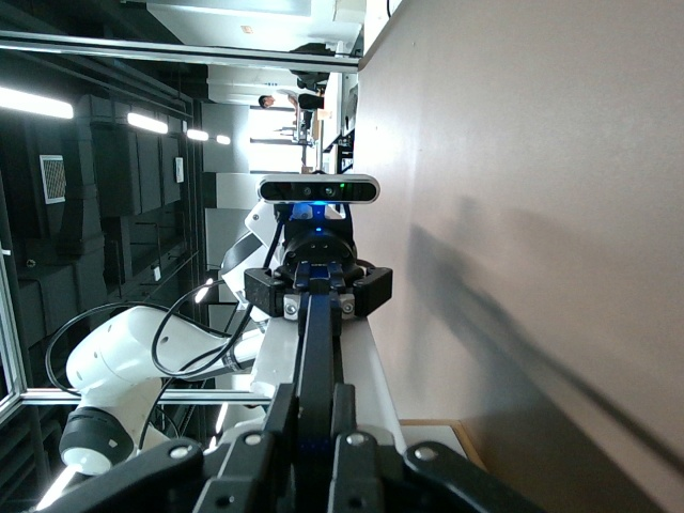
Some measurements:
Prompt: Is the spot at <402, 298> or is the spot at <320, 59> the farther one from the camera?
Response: the spot at <320, 59>

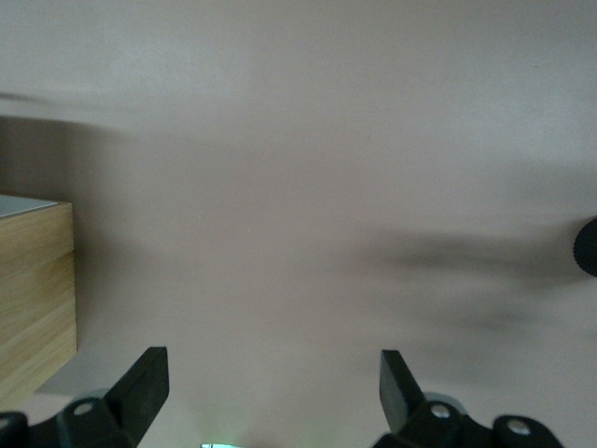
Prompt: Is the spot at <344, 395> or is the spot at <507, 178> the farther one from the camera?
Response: the spot at <344, 395>

